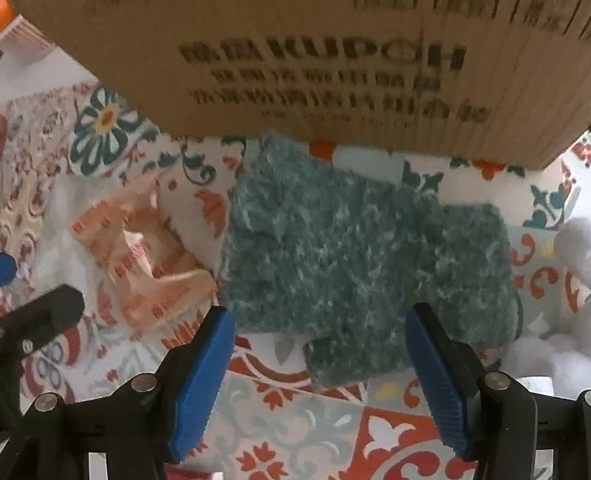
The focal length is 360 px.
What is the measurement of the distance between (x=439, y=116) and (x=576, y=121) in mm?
58

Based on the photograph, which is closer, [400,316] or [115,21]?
[115,21]

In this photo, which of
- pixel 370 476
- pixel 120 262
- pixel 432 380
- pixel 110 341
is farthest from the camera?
pixel 110 341

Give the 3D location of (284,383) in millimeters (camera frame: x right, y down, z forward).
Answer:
(-6, 73, 173)

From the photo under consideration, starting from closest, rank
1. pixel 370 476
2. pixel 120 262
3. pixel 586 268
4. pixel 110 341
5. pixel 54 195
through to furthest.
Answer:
pixel 586 268
pixel 370 476
pixel 120 262
pixel 110 341
pixel 54 195

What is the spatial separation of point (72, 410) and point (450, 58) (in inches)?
5.77

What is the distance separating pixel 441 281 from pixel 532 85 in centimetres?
8.5

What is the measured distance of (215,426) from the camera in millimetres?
178

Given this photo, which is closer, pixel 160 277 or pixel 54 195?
pixel 160 277

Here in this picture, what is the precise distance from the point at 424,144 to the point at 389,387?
0.12 metres

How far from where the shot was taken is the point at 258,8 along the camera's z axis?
8.9cm

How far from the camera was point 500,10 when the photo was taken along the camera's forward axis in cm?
6.6

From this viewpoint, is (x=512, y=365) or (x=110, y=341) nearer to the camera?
(x=512, y=365)

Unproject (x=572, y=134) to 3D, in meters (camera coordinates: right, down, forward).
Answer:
(0.113, -0.042, 0.109)

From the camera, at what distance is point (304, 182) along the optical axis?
0.15 metres

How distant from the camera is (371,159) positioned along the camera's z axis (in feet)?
0.60

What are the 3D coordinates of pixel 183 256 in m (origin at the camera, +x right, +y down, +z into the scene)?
(-0.063, 0.010, 0.195)

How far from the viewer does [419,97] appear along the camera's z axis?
0.12 meters

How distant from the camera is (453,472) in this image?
0.14 meters

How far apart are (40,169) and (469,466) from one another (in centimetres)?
39.2

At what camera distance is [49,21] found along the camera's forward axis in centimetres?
9.9

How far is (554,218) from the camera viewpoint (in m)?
0.15

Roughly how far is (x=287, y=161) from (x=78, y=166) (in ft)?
0.67
